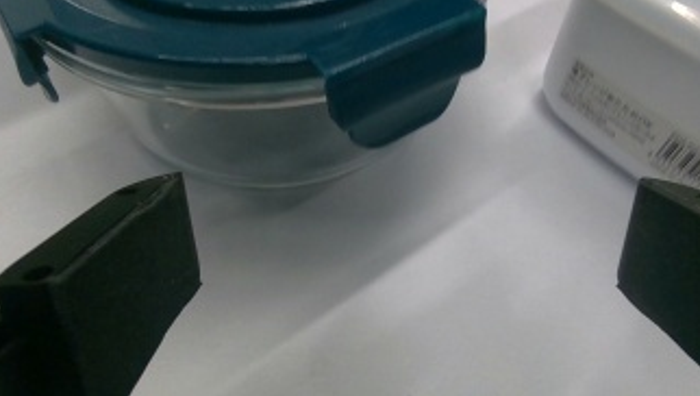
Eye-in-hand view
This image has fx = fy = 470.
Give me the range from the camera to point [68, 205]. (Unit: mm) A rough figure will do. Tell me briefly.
Roughly 167 millimetres.
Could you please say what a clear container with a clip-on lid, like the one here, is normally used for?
Storing food
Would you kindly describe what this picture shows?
Two dark gripper fingers frame a white surface holding a clear container with a blue-teal clip-on lid and a white object with a barcode label.
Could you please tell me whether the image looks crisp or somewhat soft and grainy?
Somewhat soft and grainy
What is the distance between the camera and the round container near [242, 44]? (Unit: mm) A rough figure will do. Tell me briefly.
It's roughly 111 millimetres from the lens.
